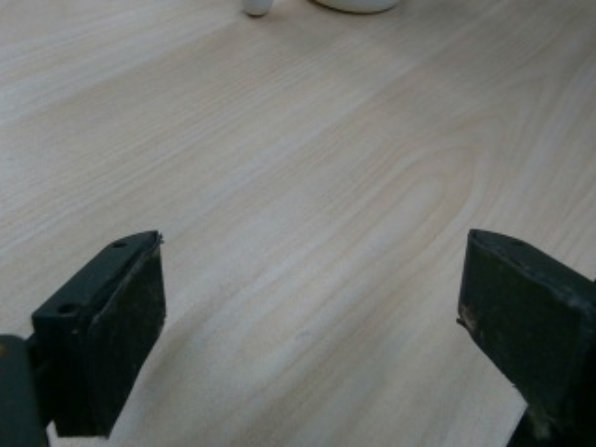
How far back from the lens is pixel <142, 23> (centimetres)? 19.2
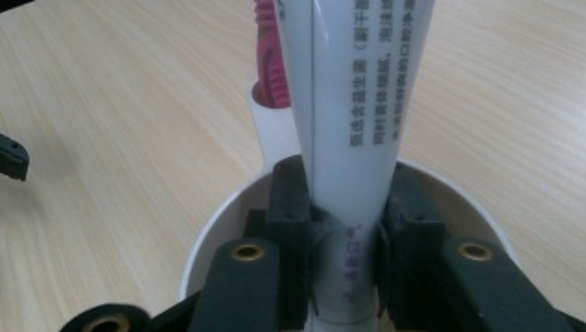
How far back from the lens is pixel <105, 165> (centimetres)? 25.8
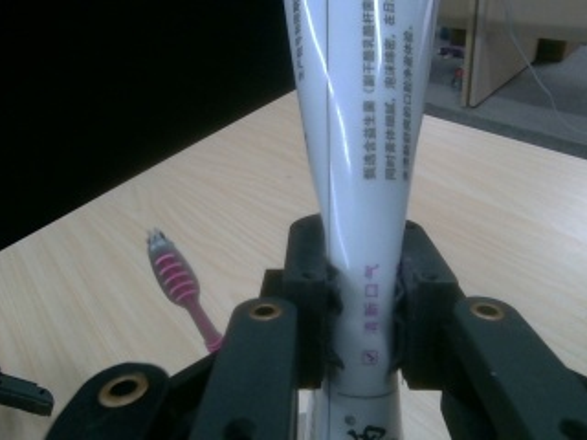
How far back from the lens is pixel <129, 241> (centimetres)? 45.7
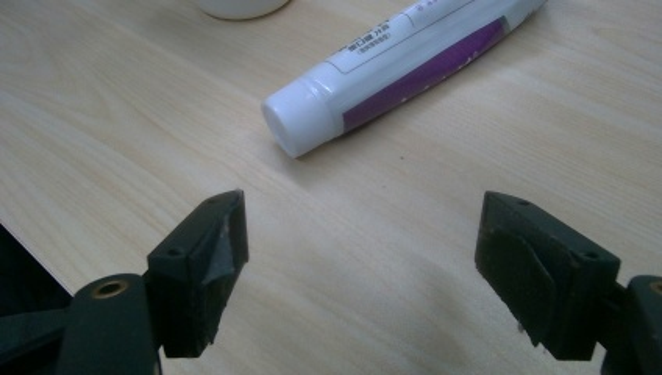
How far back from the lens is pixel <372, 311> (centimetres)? 12.1
